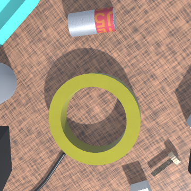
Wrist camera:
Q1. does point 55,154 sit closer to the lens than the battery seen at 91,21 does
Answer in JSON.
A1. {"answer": false}

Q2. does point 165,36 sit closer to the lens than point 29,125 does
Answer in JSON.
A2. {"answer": true}

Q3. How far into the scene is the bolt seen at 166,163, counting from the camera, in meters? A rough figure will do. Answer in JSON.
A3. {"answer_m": 0.29}

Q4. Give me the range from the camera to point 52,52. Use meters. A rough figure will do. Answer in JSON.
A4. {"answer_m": 0.31}

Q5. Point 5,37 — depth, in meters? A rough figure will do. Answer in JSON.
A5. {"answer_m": 0.31}

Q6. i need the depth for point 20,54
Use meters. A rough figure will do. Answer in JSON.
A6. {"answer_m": 0.32}

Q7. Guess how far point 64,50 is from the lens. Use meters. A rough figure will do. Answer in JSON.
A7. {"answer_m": 0.31}

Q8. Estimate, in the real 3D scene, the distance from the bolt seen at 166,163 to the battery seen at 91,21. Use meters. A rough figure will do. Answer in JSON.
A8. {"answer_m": 0.18}

